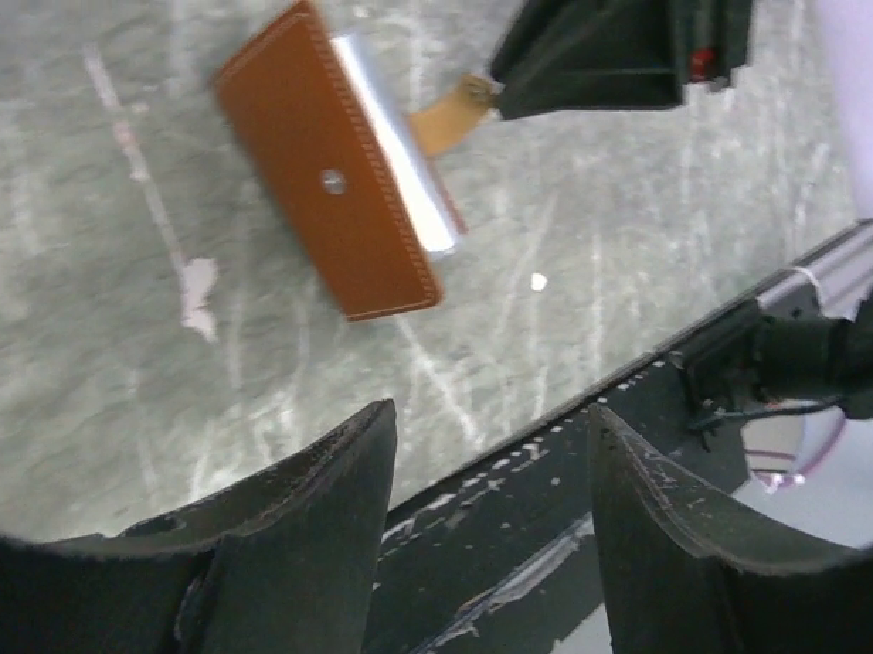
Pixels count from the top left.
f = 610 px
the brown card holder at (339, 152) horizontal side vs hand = left
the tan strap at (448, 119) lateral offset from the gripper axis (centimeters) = left: 2.9
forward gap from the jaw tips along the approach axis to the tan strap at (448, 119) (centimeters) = 19.5
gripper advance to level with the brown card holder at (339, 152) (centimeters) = 10.0
